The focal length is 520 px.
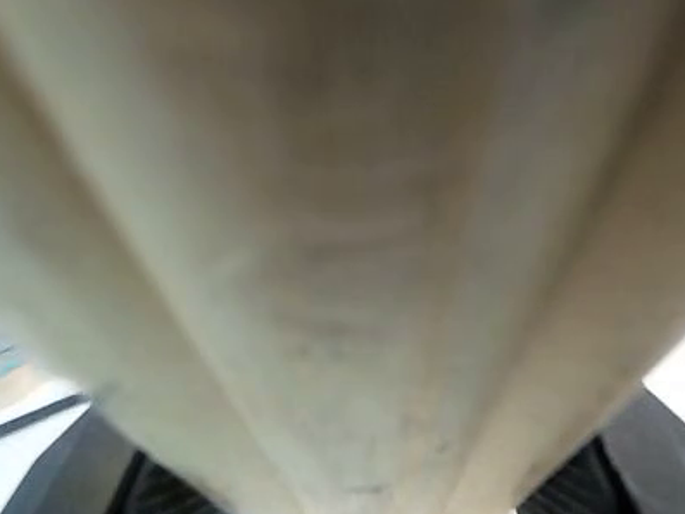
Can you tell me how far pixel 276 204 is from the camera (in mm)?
54

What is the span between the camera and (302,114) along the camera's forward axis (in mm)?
52

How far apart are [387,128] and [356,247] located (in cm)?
1.2

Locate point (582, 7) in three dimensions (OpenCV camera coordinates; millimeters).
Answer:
(23, -24, 51)

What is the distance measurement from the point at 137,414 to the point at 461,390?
0.124ft

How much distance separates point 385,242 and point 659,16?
34mm

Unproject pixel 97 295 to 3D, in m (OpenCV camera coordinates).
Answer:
(-0.026, 0.004, 0.057)

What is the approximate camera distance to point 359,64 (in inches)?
2.03

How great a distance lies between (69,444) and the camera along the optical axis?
0.064m

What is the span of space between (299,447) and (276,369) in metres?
0.012

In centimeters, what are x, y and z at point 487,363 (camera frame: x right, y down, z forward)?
(1.6, 1.2, 5.8)

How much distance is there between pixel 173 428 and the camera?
6.2cm

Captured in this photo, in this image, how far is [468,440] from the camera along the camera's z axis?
0.207 feet

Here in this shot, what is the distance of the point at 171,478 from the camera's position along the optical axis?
0.219ft

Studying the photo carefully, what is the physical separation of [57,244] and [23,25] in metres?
0.022

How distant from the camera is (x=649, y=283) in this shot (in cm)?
5.5

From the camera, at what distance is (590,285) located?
0.181 feet
